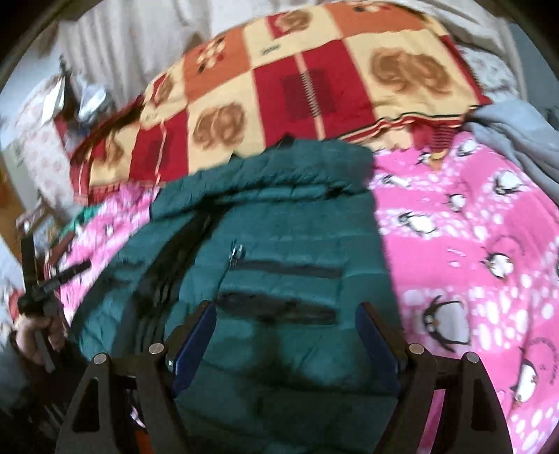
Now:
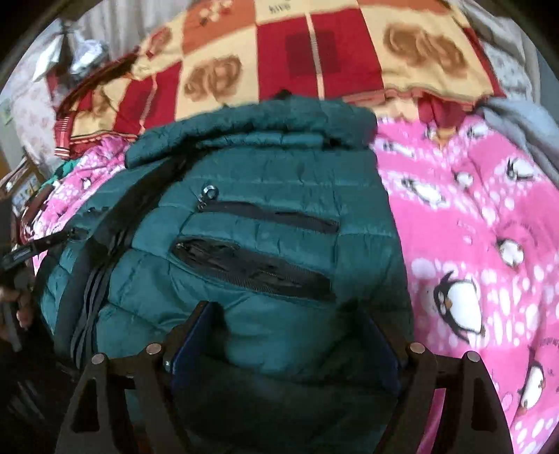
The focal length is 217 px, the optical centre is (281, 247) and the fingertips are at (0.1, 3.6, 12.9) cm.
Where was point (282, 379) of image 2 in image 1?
[293, 390]
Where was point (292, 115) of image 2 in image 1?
[297, 170]
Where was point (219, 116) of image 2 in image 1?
[234, 174]
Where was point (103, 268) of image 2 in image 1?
[153, 318]
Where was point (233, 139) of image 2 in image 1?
[249, 196]
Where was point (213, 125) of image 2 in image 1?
[230, 184]
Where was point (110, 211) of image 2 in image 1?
[149, 266]
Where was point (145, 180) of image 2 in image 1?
[176, 238]
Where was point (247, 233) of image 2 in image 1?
[271, 284]
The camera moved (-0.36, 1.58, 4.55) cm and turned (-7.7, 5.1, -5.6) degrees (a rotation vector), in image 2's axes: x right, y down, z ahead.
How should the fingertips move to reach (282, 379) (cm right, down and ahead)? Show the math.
Same point in image 1: (293, 390)
Lens distortion: too large to triangulate
Estimated depth ≈ 8.7 cm
Right of the camera ≈ 0.0 cm
Down from the camera ≈ 6.1 cm
Offset = (right, down, depth) − fingertips = (0.0, 6.1, 8.7) − (0.1, 3.6, 12.9) = (-0.1, 2.5, -4.2) cm
Between the fingers? maybe
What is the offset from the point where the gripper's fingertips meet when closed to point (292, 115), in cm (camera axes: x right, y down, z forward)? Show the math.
Same point in image 1: (297, 170)
Lens distortion: too large to triangulate
Estimated depth ≈ 23.3 cm
Right of the camera ≈ 1.4 cm
Down from the camera ≈ -16.5 cm
Offset = (right, down, depth) − fingertips = (1.4, -16.5, 23.3) − (0.1, 3.6, 12.9) = (1.3, -20.1, 10.4) cm
Between the fingers? no
